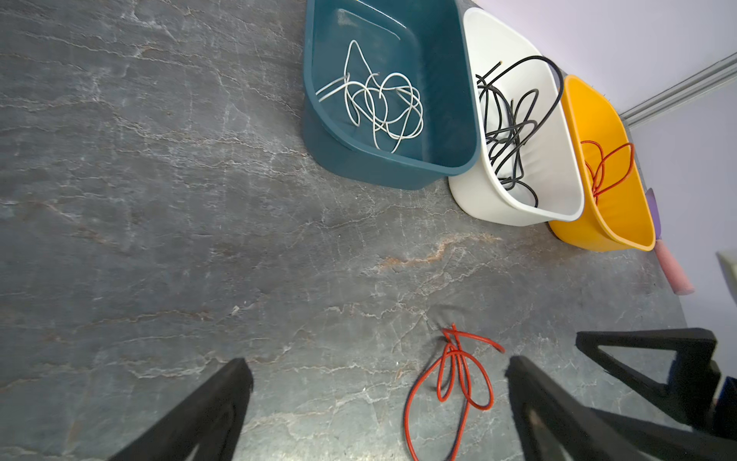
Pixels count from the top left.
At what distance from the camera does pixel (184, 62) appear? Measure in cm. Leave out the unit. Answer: 20.7
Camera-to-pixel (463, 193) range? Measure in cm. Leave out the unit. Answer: 27.6
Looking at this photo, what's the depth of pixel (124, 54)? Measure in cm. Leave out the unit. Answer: 19.0
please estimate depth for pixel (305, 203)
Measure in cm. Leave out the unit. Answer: 22.0
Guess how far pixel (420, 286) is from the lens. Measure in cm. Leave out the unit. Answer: 25.0
